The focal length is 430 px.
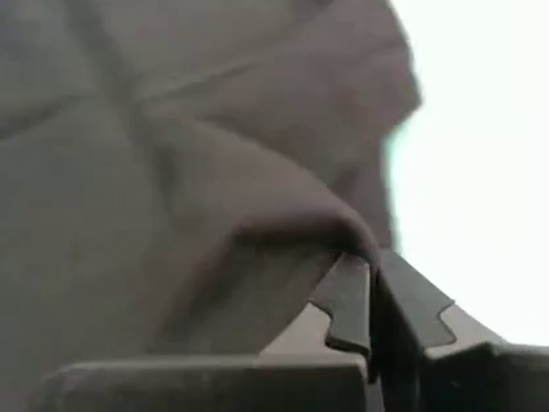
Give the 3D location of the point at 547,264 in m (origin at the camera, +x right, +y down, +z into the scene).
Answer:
(0.119, 0.026, 0.175)

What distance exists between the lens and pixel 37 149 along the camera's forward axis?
0.174m

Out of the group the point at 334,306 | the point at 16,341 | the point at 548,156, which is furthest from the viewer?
the point at 548,156

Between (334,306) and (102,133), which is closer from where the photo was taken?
(334,306)

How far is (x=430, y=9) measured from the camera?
0.250 metres

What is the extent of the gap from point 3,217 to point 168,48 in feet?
0.327

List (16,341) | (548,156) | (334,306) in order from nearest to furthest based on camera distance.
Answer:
(334,306) < (16,341) < (548,156)

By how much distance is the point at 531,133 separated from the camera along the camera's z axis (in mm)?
212

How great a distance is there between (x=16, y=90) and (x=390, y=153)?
0.160 metres

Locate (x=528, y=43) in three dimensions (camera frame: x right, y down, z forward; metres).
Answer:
(0.160, -0.102, 0.250)

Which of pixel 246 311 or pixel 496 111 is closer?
pixel 246 311

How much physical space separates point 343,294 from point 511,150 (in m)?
0.172

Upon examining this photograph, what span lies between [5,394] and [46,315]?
0.023 metres

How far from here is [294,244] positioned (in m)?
0.156

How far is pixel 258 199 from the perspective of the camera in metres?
0.162

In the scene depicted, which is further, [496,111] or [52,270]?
[496,111]

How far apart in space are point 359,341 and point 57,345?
0.116m

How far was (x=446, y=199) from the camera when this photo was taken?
0.605 ft

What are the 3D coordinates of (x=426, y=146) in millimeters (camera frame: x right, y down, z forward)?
(73, -28, 198)

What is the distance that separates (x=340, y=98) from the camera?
0.658 feet

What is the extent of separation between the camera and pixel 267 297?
151 millimetres

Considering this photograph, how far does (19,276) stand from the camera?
0.152 meters

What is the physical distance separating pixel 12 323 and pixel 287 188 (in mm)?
100
